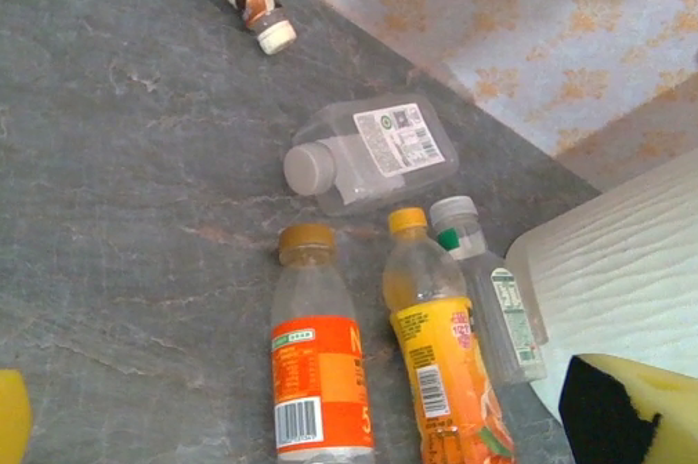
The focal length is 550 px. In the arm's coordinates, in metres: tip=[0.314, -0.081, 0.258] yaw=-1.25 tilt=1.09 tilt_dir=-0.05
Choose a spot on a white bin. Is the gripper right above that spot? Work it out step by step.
White bin: pixel (639, 281)
Spot straight below the gripper: (24, 457)
Error right in the picture ≈ 0.393 m
Error up in the picture ≈ 0.126 m
Picture right, in the arm's axes = (cos(yaw), sin(yaw)) = (cos(-1.25), sin(-1.25)) = (0.315, -0.949)
Picture up, in the arm's axes = (-sin(yaw), cos(yaw)) = (0.949, 0.315)
Move = error right * picture right + error up * picture up = 0.393 * (0.315, -0.949) + 0.126 * (0.949, 0.315) = (0.243, -0.333) m
Goal = tip + move = (0.314, -0.081) + (0.243, -0.333) = (0.557, -0.414) m
Distance to move = sqrt(0.243^2 + (-0.333)^2) = 0.412 m
Lined up (within 0.02 m)? 0.412 >= 0.02, so no
